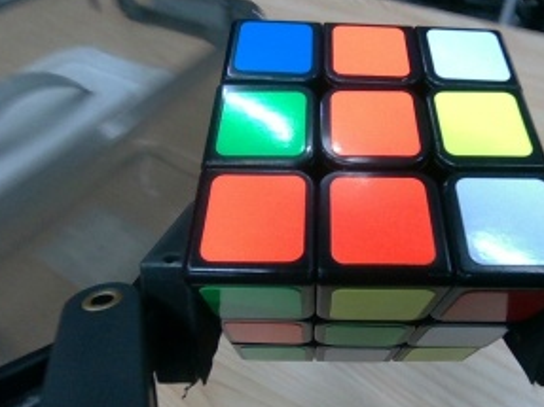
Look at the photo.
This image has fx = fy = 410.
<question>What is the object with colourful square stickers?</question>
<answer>a Rubik's cube</answer>
<question>Report the depth value at the surface at (531, 254).</question>
<answer>61mm from the camera.</answer>
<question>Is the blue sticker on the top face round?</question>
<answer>No, the blue sticker is square with rounded corners.</answer>
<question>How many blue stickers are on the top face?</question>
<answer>one</answer>
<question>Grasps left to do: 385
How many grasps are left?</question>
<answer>385 grasps</answer>
